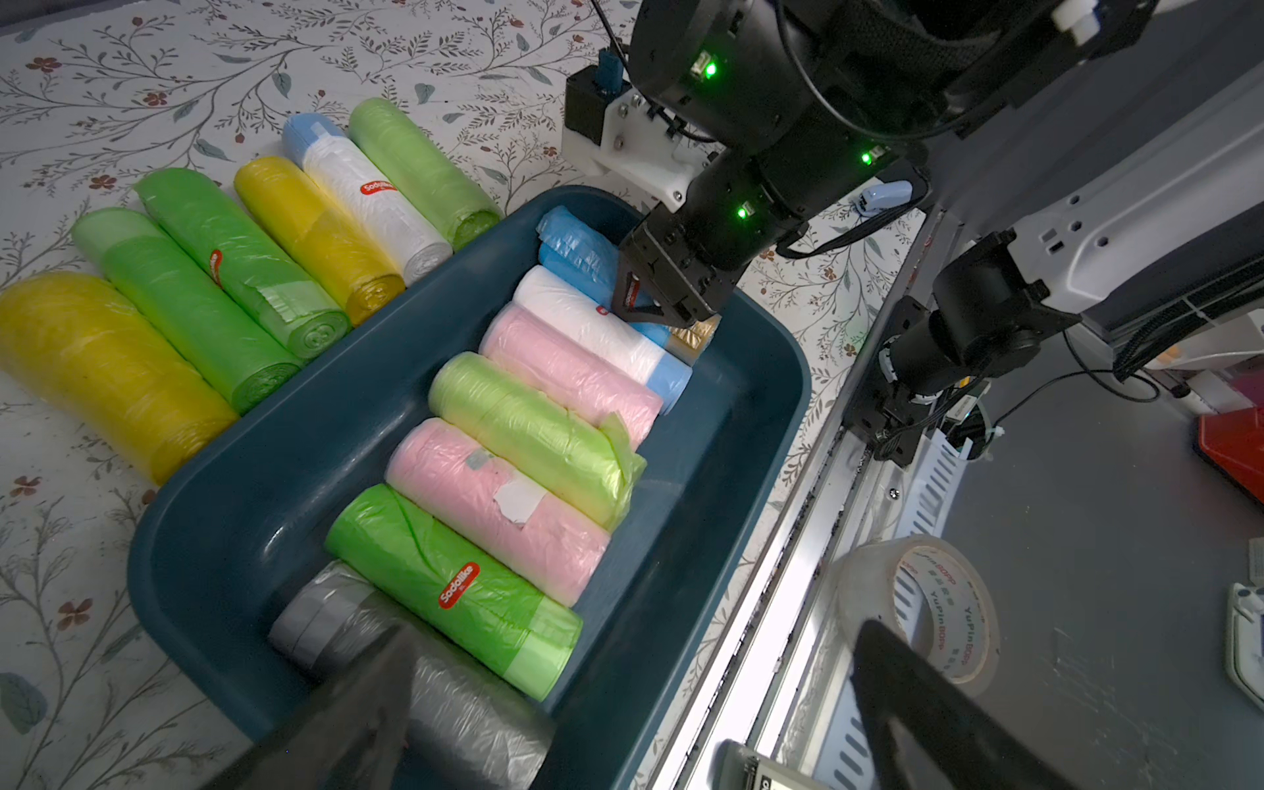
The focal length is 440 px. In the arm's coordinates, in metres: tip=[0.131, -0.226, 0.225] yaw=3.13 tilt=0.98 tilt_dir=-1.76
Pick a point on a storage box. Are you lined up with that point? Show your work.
Storage box: at (309, 438)
Going straight down, the gripper lands at: (552, 645)
Error right in the image ≈ -0.147 m
Error up in the image ≈ 0.099 m
Image right, in the arm's axes = (cos(yaw), sin(yaw)) = (cos(3.13), sin(3.13)) = (-1.000, 0.012)
Image up, in the arm's axes = (-sin(yaw), cos(yaw)) = (-0.012, -1.000)
Move = error right × image right + error up × image up = -0.147 × (-1.000, 0.012) + 0.099 × (-0.012, -1.000) = (0.146, -0.101) m
Goal = tip + move = (0.131, -0.226) + (0.146, -0.101) = (0.277, -0.327) m
Distance to move = √(0.146² + (-0.101)²) = 0.178 m
Lined up (within 0.02 m)? 0.178 ≥ 0.02, so no
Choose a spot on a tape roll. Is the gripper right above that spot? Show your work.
Tape roll: at (916, 608)
Going straight down, the gripper lands at: (552, 645)
Error right in the image ≈ 0.289 m
Error up in the image ≈ 0.023 m
Image right, in the arm's axes = (cos(yaw), sin(yaw)) = (cos(3.13), sin(3.13)) = (-1.000, 0.012)
Image up, in the arm's axes = (-sin(yaw), cos(yaw)) = (-0.012, -1.000)
Move = error right × image right + error up × image up = 0.289 × (-1.000, 0.012) + 0.023 × (-0.012, -1.000) = (-0.289, -0.020) m
Goal = tip + move = (0.131, -0.226) + (-0.289, -0.020) = (-0.158, -0.246) m
Distance to move = √((-0.289)² + (-0.020)²) = 0.290 m
Lined up (within 0.02 m)? 0.290 ≥ 0.02, so no
